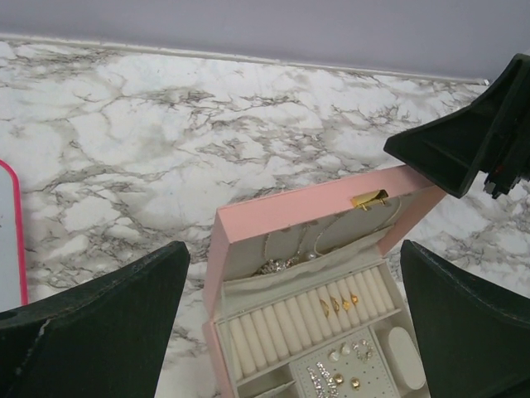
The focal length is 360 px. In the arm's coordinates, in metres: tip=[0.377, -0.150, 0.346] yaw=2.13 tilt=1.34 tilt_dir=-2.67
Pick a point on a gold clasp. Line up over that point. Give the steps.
Gold clasp: at (364, 201)
Where the gripper would land: (205, 326)
Error right in the image ≈ 0.087 m
Error up in the image ≈ 0.074 m
Image right, in the arm's axes = (cos(yaw), sin(yaw)) = (cos(2.13), sin(2.13)) = (-0.531, 0.848)
Image up, in the arm's axes = (-sin(yaw), cos(yaw)) = (-0.848, -0.531)
Move = error right × image right + error up × image up = 0.087 × (-0.531, 0.848) + 0.074 × (-0.848, -0.531) = (-0.109, 0.034) m
New position = tip + move = (0.377, -0.150) + (-0.109, 0.034) = (0.268, -0.116) m
Distance to move = √((-0.109)² + 0.034²) = 0.114 m
Lined up before moving (within 0.02 m)? 0.114 ≥ 0.02, so no
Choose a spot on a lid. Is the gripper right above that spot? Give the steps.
Lid: at (293, 224)
Where the gripper would land: (205, 326)
Error right in the image ≈ 0.030 m
Error up in the image ≈ 0.047 m
Image right, in the arm's axes = (cos(yaw), sin(yaw)) = (cos(2.13), sin(2.13)) = (-0.531, 0.848)
Image up, in the arm's axes = (-sin(yaw), cos(yaw)) = (-0.848, -0.531)
Move = error right × image right + error up × image up = 0.030 × (-0.531, 0.848) + 0.047 × (-0.848, -0.531) = (-0.056, 0.000) m
New position = tip + move = (0.377, -0.150) + (-0.056, 0.000) = (0.321, -0.150) m
Distance to move = √((-0.056)² + 0.000²) = 0.056 m
Lined up (within 0.02 m)? 0.056 ≥ 0.02, so no
